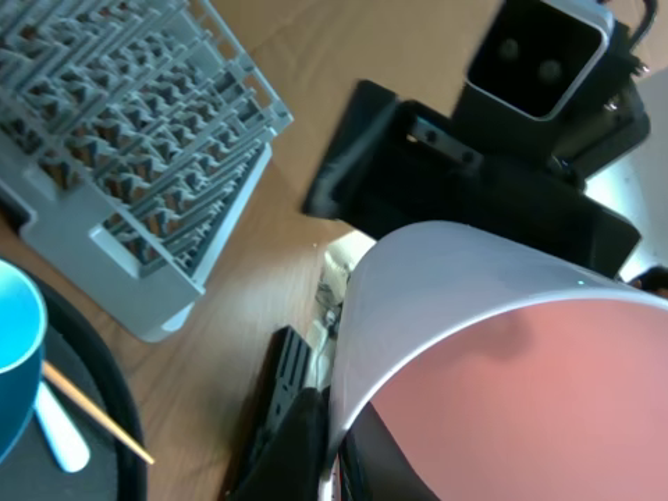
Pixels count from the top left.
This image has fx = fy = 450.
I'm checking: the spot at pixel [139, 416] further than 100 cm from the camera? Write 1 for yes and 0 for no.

0

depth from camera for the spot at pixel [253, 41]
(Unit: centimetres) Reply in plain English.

The distance from the camera to the spot at pixel [253, 41] is 78.0 cm.

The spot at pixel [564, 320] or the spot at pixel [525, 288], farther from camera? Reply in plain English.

Of the spot at pixel [564, 320] and the spot at pixel [525, 288], the one sitting further away is the spot at pixel [564, 320].

